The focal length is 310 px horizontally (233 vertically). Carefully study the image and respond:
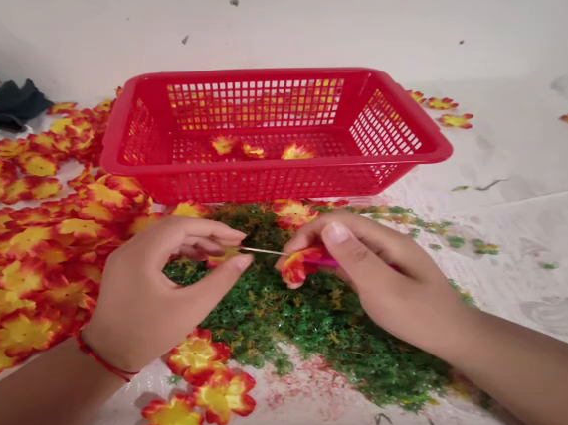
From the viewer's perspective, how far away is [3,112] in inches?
17.21

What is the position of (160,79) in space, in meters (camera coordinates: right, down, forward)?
(-0.165, -0.230, 0.432)

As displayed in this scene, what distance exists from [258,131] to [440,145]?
0.820ft

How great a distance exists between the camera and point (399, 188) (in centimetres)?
44.9

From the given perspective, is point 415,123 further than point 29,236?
Yes

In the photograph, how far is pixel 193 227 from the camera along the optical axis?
0.210 m

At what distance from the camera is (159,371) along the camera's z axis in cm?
22.4

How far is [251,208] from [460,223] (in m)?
0.250

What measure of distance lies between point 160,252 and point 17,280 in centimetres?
16.6

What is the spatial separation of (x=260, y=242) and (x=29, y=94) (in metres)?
0.504

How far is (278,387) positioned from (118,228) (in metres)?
0.252

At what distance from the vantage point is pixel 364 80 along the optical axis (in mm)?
486

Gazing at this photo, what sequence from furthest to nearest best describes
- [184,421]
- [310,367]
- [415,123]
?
[415,123]
[310,367]
[184,421]

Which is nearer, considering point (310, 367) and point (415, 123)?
point (310, 367)

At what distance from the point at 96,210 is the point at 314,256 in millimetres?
242

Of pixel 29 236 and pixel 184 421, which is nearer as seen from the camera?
pixel 184 421

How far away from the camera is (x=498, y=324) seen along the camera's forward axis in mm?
219

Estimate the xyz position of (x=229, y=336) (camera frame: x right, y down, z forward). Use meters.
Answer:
(-0.046, 0.144, 0.250)

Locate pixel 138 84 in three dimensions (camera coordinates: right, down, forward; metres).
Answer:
(-0.185, -0.213, 0.409)

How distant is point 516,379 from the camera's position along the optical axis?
198mm

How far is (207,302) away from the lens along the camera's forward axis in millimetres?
196

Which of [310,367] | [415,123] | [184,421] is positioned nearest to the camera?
[184,421]

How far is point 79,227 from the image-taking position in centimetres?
27.1
